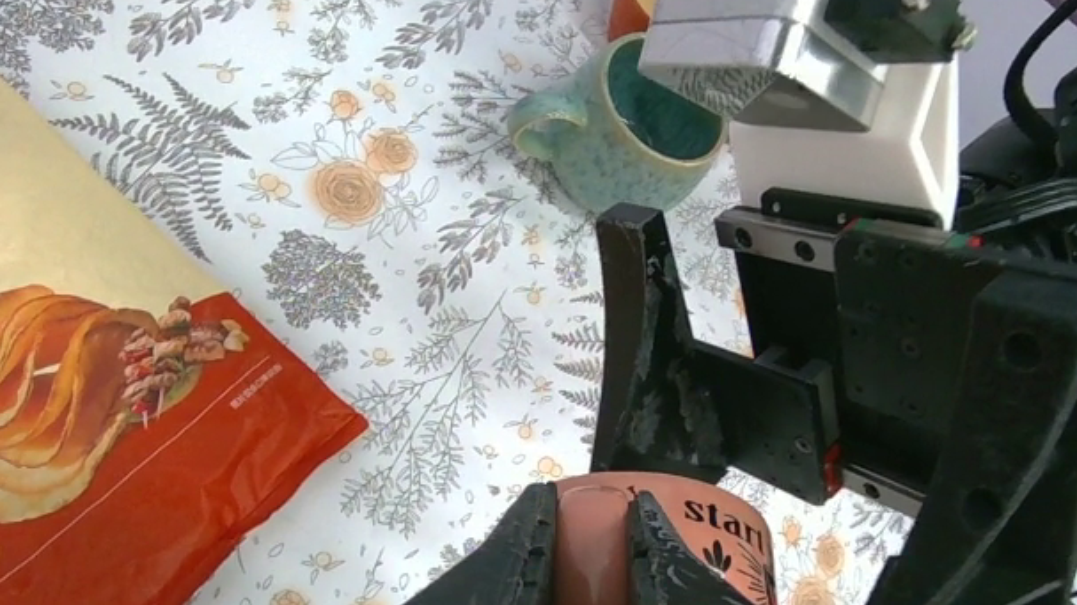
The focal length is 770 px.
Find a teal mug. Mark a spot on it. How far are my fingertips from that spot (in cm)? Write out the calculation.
Where the fingertips would meet: at (588, 504), depth ≈ 14.9 cm
Teal mug: at (625, 142), depth ≈ 44.8 cm
Forward = object depth − fingertip depth = 44.8 − 14.9 = 29.9 cm
Right of the fingertips ≈ 1.7 cm
Down from the fingertips ≈ -17.4 cm
Straight-line distance = √(forward² + right² + down²) = √(29.9² + 1.7² + (-17.4)²) = 34.6 cm
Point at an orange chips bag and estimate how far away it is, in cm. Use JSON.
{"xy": [39, 380], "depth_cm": 33.9}
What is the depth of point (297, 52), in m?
0.453
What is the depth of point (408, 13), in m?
0.495
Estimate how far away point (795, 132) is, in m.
0.178
